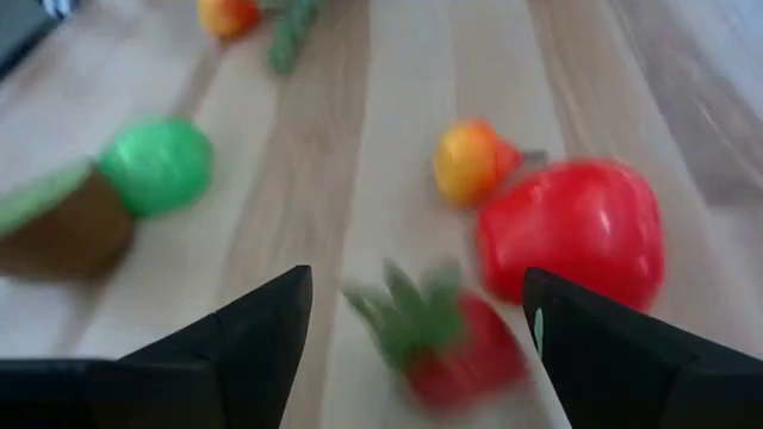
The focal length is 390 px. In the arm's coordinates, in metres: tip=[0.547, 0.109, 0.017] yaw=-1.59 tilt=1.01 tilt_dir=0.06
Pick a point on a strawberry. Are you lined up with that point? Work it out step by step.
Strawberry: at (459, 350)
Where the gripper would land, going straight down: (421, 302)
Gap right in the picture: about 0.009 m
Gap up in the picture: about -0.015 m
Picture right, in the arm's axes = (cos(yaw), sin(yaw)) = (cos(-1.59), sin(-1.59)) = (-0.019, -1.000)
Picture up, in the arm's axes = (-sin(yaw), cos(yaw)) = (1.000, -0.019)
Move = gap right * picture right + gap up * picture up = 0.009 * (-0.019, -1.000) + (-0.015) * (1.000, -0.019) = (-0.015, -0.009) m
Goal = tip + move = (0.547, 0.109) + (-0.015, -0.009) = (0.532, 0.100) m
Distance to move = sqrt((-0.015)^2 + (-0.009)^2) = 0.017 m
Lined up (within 0.02 m)? 0.017 < 0.02, so yes
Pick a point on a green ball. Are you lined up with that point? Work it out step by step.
Green ball: at (156, 163)
Where the gripper would land, going straight down: (421, 302)
Gap right in the picture: about -0.105 m
Gap up in the picture: about 0.061 m
Picture right, in the arm's axes = (cos(yaw), sin(yaw)) = (cos(-1.59), sin(-1.59)) = (-0.019, -1.000)
Picture up, in the arm's axes = (-sin(yaw), cos(yaw)) = (1.000, -0.019)
Move = gap right * picture right + gap up * picture up = -0.105 * (-0.019, -1.000) + 0.061 * (1.000, -0.019) = (0.063, 0.104) m
Goal = tip + move = (0.547, 0.109) + (0.063, 0.104) = (0.610, 0.213) m
Distance to move = sqrt(0.063^2 + 0.104^2) = 0.122 m
Lined up (within 0.02 m)? 0.122 >= 0.02, so no
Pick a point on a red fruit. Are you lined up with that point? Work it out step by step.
Red fruit: at (572, 232)
Where the gripper would land, going straight down: (421, 302)
Gap right in the picture: about 0.046 m
Gap up in the picture: about 0.014 m
Picture right, in the arm's axes = (cos(yaw), sin(yaw)) = (cos(-1.59), sin(-1.59)) = (-0.019, -1.000)
Picture up, in the arm's axes = (-sin(yaw), cos(yaw)) = (1.000, -0.019)
Move = gap right * picture right + gap up * picture up = 0.046 * (-0.019, -1.000) + 0.014 * (1.000, -0.019) = (0.013, -0.046) m
Goal = tip + move = (0.547, 0.109) + (0.013, -0.046) = (0.560, 0.063) m
Distance to move = sqrt(0.013^2 + (-0.046)^2) = 0.048 m
Lined up (within 0.02 m)? 0.048 >= 0.02, so no
